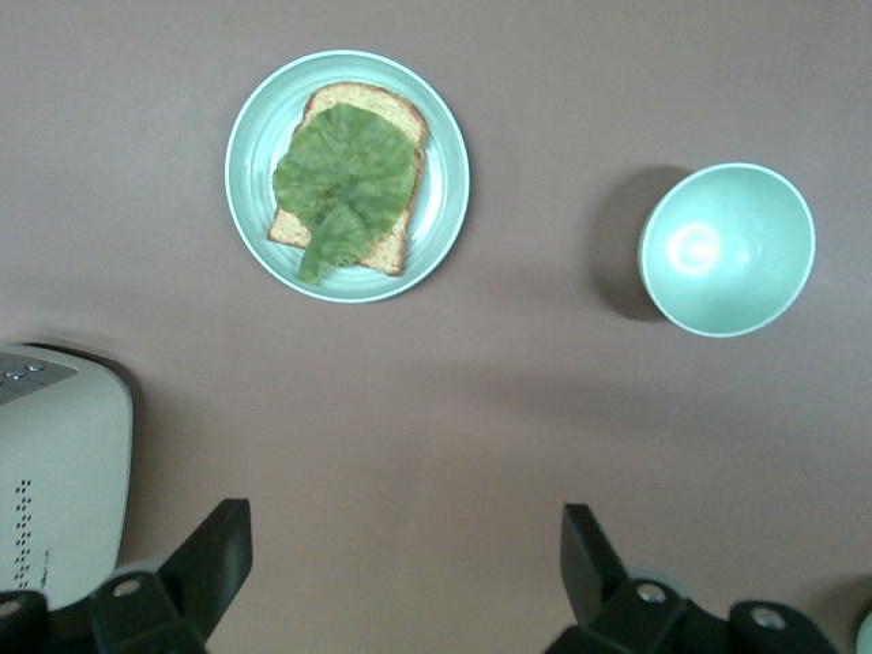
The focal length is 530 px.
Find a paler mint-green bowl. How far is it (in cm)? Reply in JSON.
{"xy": [728, 239], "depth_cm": 44.8}
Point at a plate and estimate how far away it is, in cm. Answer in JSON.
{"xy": [267, 119], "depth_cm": 43.2}
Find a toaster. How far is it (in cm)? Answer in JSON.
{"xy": [64, 405], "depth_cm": 40.2}
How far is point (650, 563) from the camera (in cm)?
52.5
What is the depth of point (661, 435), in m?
0.498
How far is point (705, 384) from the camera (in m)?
0.489
